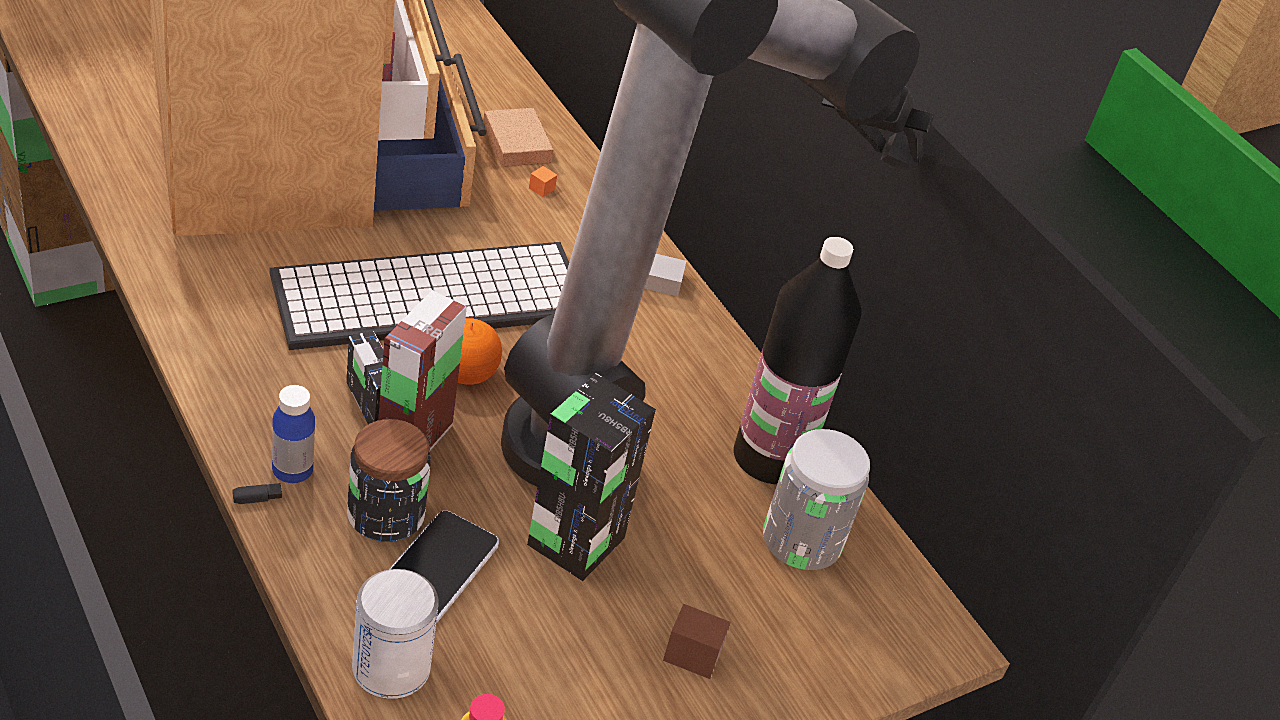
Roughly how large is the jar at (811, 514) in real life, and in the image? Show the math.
True size ~ 15.1 cm
Edge pixels: (795, 566), (839, 432)
Apparent size = sqrt((839 - 795)**2 + (566 - 432)**2) = 141 px
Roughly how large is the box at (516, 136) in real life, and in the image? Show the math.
True size ~ 7.4 cm
Edge pixels: (490, 139), (545, 134)
Apparent size = sqrt((545 - 490)**2 + (139 - 134)**2) = 55 px
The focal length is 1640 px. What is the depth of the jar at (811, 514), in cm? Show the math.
Distance = focal length * true size / apparent size = 1640 * 15.1 / 141 = 175.6 cm
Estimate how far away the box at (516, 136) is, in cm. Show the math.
Distance = focal length * true size / apparent size = 1640 * 7.4 / 55 = 220.7 cm
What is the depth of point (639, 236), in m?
1.576
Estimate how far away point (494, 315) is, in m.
1.928
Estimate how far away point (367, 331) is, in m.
1.874
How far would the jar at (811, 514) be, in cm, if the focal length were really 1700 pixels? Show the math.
Distance = focal length * true size / apparent size = 1700 * 15.1 / 141 = 182.1 cm
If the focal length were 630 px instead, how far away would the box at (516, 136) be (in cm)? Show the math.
Distance = focal length * true size / apparent size = 630 * 7.4 / 55 = 84.8 cm
